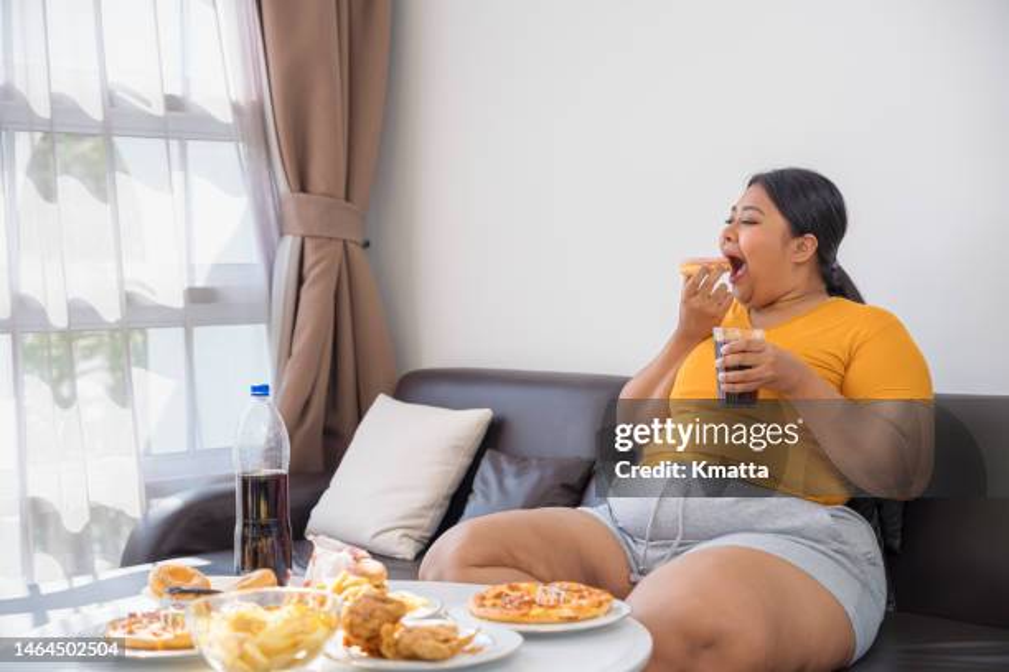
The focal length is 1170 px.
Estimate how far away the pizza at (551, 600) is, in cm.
151.0
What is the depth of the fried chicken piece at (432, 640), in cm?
132.4
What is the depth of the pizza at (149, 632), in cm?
142.8
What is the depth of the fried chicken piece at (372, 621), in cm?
133.5
